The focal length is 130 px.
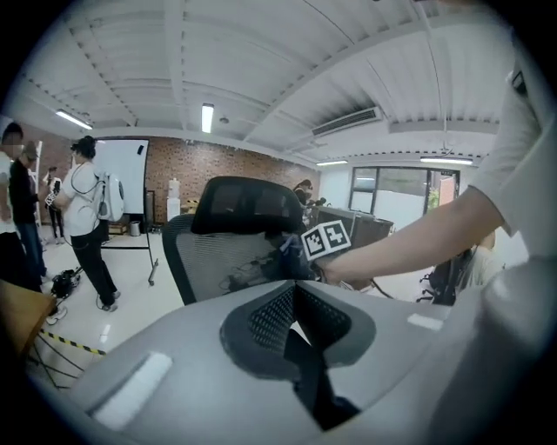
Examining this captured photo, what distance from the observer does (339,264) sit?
274mm

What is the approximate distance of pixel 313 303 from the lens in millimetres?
81

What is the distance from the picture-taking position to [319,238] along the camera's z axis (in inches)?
11.09

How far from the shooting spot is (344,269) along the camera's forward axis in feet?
0.885

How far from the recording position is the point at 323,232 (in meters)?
0.281

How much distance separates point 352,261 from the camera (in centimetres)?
26.6
